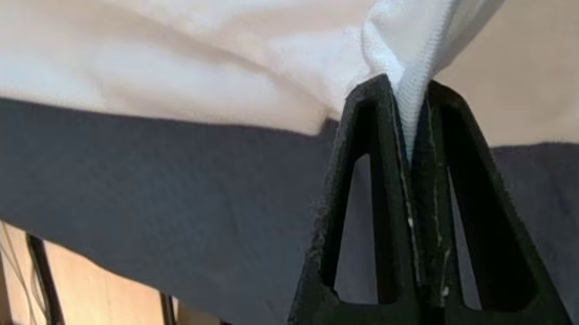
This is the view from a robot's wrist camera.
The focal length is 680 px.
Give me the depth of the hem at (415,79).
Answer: 4.6 inches
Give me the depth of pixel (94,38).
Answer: 9.8 inches
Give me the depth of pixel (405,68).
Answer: 4.7 inches
